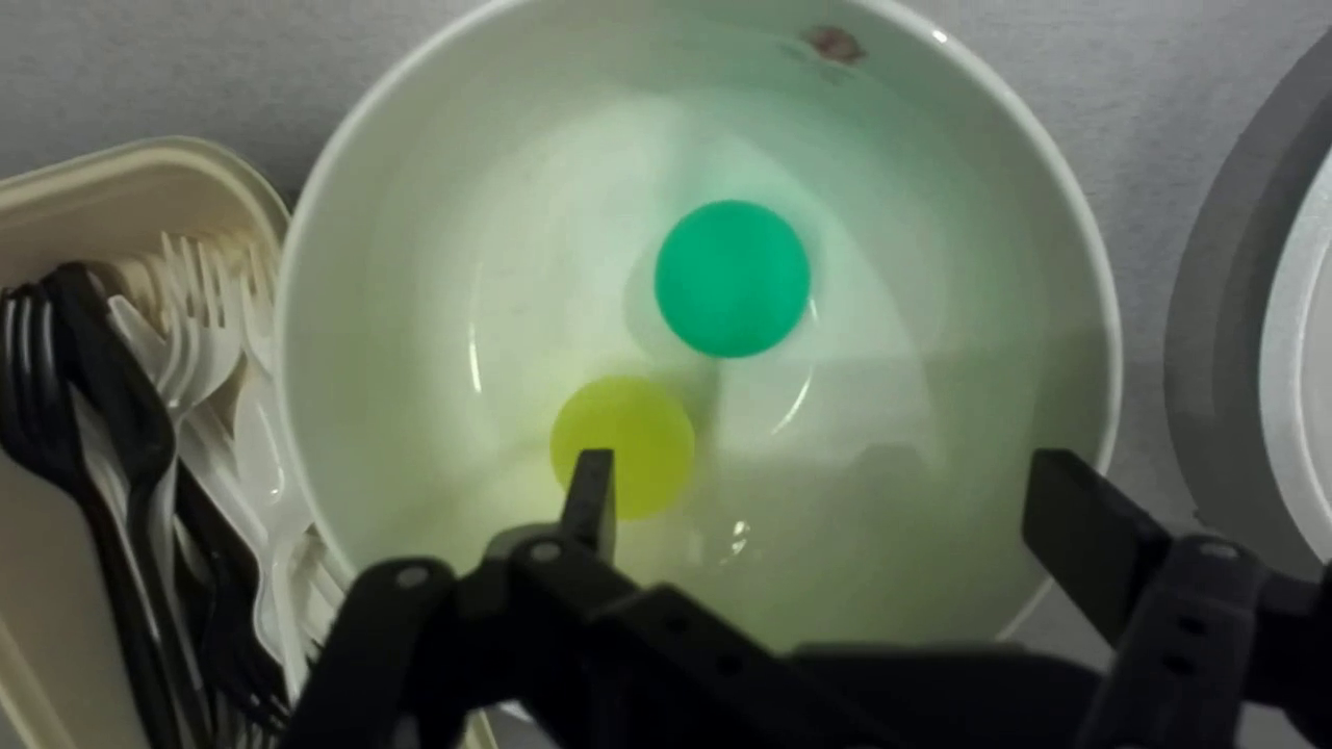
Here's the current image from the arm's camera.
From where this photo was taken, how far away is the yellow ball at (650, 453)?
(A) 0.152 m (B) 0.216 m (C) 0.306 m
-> (B) 0.216 m
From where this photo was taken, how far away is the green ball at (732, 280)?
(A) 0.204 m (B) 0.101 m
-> (A) 0.204 m
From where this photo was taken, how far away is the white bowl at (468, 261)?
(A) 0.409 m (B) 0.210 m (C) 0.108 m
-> (B) 0.210 m
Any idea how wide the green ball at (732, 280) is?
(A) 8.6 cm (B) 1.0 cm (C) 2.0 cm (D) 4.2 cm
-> (D) 4.2 cm
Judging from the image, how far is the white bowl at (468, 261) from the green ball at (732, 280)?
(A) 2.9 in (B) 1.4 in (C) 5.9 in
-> (A) 2.9 in
